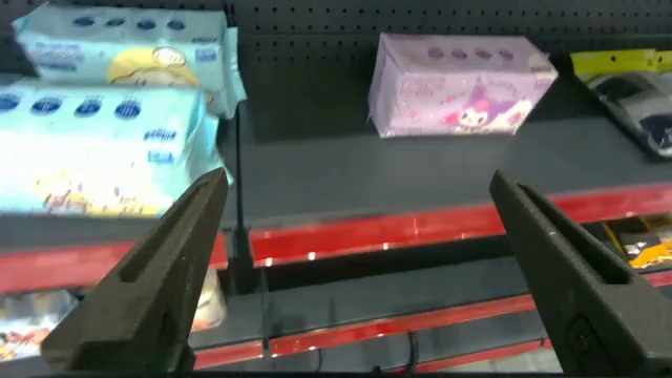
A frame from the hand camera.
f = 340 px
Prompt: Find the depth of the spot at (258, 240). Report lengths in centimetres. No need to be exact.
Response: 36

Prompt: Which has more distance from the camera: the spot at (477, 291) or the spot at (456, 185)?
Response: spot at (477, 291)

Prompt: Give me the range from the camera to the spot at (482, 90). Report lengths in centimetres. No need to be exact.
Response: 41

